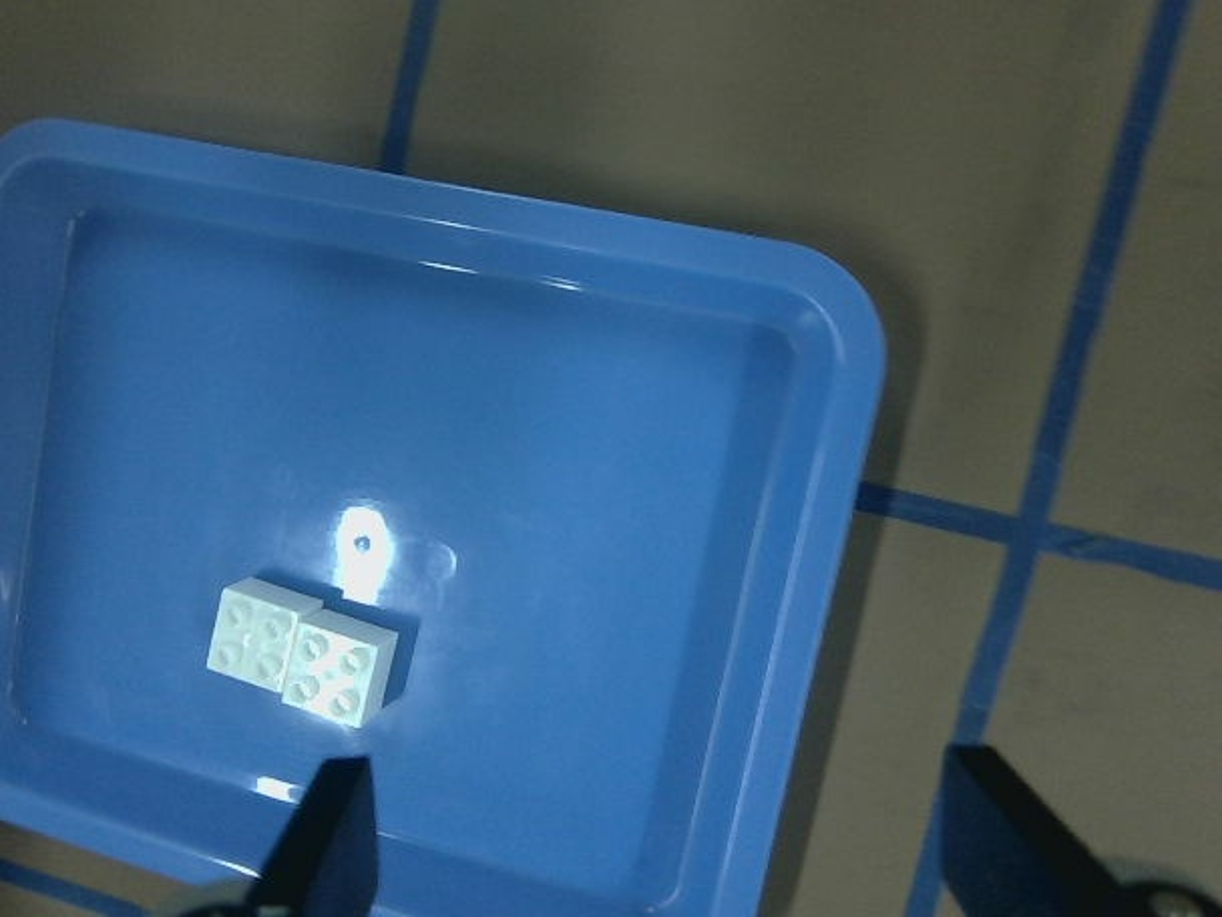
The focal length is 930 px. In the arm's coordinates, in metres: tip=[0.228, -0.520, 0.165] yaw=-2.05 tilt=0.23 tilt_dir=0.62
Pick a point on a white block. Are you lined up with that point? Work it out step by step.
White block: at (260, 614)
Spot straight below the gripper: (718, 606)
Error right in the image ≈ -0.162 m
Error up in the image ≈ -0.003 m
Image right, in the arm's axes = (cos(yaw), sin(yaw)) = (cos(-2.05), sin(-2.05)) = (-0.461, -0.887)
Image up, in the arm's axes = (-sin(yaw), cos(yaw)) = (0.887, -0.461)
Move = error right · image right + error up · image up = -0.162 · (-0.461, -0.887) + (-0.003) · (0.887, -0.461) = (0.072, 0.145) m
Goal = tip + move = (0.228, -0.520) + (0.072, 0.145) = (0.300, -0.375) m
Length of the move = √(0.072² + 0.145²) = 0.162 m
Lined up (within 0.02 m)? 0.162 ≥ 0.02, so no
